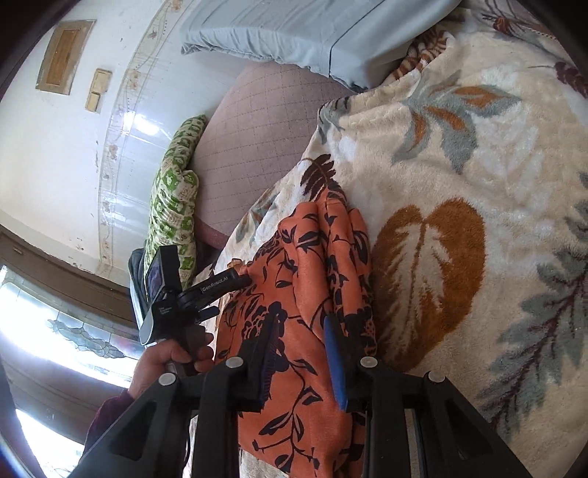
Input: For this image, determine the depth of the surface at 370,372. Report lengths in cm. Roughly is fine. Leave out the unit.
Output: 7
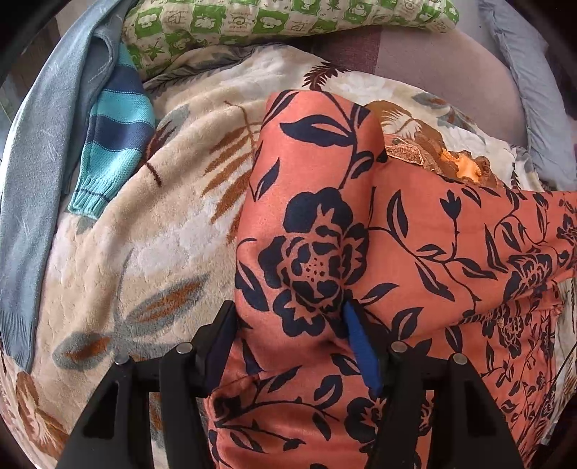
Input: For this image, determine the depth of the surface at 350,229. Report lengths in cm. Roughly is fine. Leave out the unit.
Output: 12
